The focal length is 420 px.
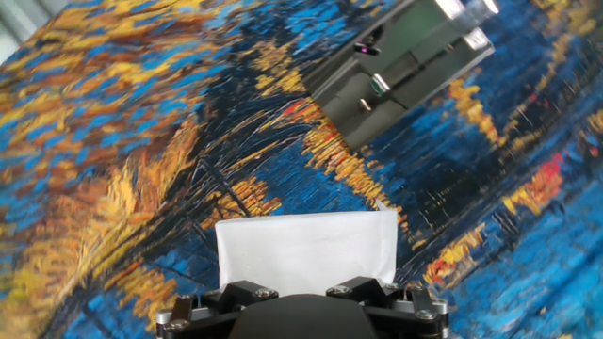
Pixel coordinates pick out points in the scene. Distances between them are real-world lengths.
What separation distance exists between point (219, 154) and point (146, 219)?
0.103 m

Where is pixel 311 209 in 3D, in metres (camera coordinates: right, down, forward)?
(0.006, 0.037, 0.460)

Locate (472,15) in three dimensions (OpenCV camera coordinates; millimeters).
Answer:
(148, -141, 377)

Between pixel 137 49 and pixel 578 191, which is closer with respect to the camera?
pixel 137 49

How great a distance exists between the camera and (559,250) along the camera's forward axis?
47.7cm

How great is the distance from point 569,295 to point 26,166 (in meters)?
0.604

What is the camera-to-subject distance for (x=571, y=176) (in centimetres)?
47.2

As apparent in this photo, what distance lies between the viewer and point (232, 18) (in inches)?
17.33

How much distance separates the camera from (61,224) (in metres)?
0.446

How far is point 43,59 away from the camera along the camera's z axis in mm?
433

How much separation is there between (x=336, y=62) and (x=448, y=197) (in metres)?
0.189

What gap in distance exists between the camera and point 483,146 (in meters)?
0.464

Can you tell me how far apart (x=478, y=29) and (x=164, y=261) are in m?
0.410

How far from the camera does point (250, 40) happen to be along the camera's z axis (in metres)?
0.442

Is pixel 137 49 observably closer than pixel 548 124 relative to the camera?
Yes

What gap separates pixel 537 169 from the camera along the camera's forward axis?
1.541 ft

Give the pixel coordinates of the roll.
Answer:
(307, 248)
